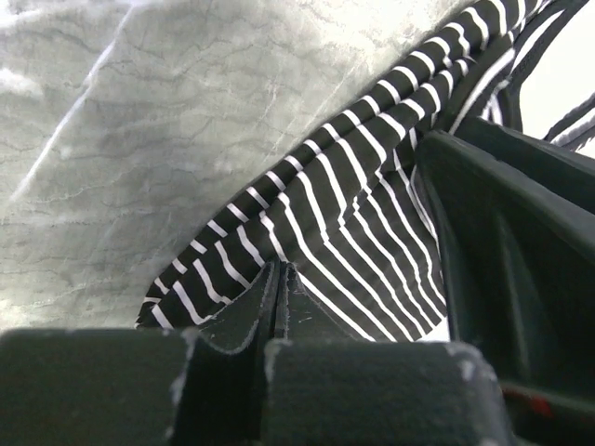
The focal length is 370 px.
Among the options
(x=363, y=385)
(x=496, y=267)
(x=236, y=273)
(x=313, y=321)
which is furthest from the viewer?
(x=236, y=273)

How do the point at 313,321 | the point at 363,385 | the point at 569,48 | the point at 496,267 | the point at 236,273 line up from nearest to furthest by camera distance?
the point at 363,385, the point at 313,321, the point at 496,267, the point at 236,273, the point at 569,48

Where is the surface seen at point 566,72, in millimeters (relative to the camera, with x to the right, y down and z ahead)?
(174, -98, 232)

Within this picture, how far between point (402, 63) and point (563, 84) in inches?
6.50

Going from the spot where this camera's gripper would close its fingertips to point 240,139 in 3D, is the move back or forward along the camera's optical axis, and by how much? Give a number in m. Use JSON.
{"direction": "back", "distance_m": 0.023}

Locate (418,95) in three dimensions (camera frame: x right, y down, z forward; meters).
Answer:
(0.050, -0.054, 0.149)

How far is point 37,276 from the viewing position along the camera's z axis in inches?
4.36

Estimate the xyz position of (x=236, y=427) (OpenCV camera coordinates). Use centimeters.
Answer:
(-1.0, 3.5, 6.2)

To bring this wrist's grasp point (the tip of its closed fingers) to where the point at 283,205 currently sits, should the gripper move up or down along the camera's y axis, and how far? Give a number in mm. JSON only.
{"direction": "up", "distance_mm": 25}

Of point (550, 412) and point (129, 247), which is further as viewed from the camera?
point (129, 247)

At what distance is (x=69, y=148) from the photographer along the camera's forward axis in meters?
0.097

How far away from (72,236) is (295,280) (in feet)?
0.232

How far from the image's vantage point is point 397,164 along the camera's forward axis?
161mm

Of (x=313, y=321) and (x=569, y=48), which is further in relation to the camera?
(x=569, y=48)

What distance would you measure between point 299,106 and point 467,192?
6.5 cm

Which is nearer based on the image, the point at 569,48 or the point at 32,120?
the point at 32,120

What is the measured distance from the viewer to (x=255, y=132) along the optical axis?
0.128 metres

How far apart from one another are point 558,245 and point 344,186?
0.075 meters

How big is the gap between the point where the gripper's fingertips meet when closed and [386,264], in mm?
67

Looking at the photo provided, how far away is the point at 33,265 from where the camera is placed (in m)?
0.108

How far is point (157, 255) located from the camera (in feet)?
0.434

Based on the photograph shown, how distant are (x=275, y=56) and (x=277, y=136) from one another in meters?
0.028

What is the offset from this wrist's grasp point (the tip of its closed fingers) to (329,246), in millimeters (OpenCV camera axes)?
(21, -8, 13)

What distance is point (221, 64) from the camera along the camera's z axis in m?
0.109

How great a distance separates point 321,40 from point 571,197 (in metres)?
0.095

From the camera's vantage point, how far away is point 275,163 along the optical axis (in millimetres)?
140

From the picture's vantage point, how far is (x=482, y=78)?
155mm
